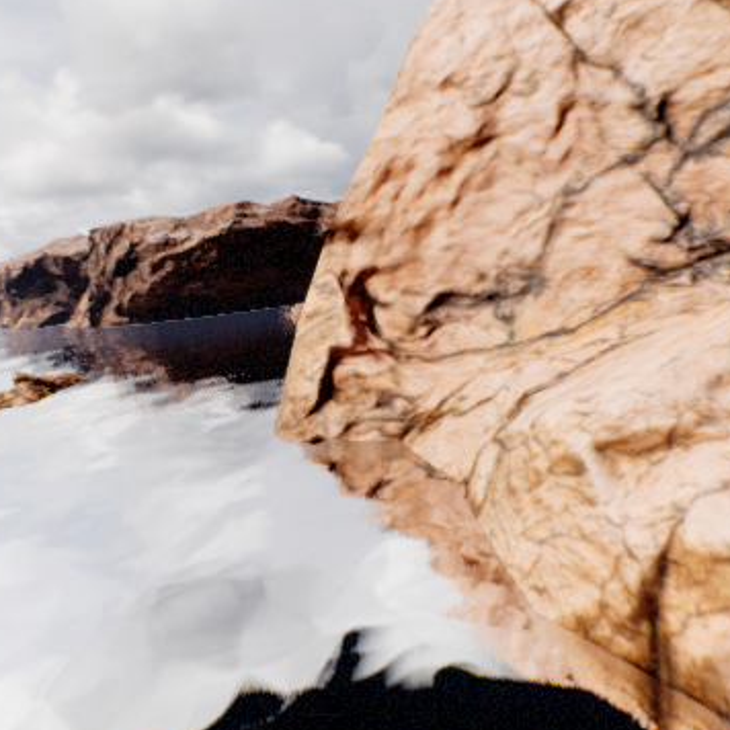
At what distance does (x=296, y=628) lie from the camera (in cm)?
1887

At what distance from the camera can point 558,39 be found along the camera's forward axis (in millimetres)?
40890

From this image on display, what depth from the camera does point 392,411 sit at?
3469 cm

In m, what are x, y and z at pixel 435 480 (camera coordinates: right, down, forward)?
(2.73, 4.78, 28.33)

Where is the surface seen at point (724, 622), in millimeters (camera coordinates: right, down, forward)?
(7416, 5395, 15474)

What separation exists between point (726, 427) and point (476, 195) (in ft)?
87.3

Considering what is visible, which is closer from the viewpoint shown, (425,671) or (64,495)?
(425,671)

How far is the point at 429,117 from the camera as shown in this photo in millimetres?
43762

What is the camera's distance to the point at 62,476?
3269 centimetres

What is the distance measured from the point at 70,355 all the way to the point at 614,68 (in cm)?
6061

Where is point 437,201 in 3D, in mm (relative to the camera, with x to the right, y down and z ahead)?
(4344, -10368, 42295)

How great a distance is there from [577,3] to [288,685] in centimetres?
4101

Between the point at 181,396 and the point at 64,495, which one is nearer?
the point at 64,495

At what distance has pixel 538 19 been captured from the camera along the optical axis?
41702 millimetres

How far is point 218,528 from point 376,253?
23104mm

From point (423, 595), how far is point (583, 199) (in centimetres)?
2598

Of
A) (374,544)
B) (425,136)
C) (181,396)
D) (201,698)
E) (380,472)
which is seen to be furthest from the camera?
(181,396)

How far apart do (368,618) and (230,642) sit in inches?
155

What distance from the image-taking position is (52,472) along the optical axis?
33485mm

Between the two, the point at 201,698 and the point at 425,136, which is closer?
the point at 201,698

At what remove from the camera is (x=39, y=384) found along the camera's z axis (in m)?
52.7

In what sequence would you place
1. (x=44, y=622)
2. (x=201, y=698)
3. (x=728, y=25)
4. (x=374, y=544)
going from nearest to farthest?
(x=201, y=698) < (x=44, y=622) < (x=374, y=544) < (x=728, y=25)

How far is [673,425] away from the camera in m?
18.5
